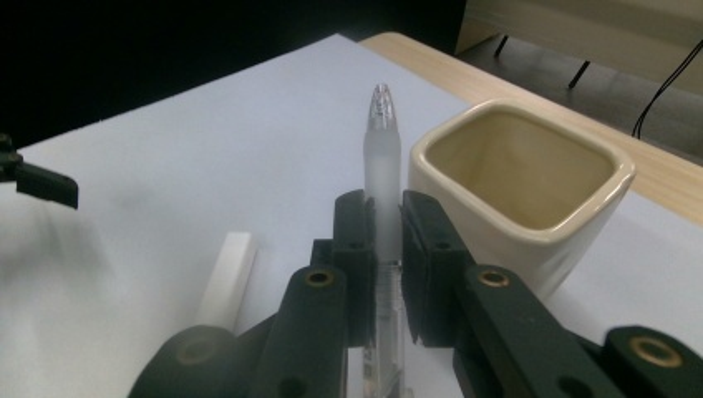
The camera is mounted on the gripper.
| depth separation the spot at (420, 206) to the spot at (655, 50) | 101 cm |
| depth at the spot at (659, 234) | 26 cm |
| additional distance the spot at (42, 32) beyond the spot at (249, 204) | 29 cm |
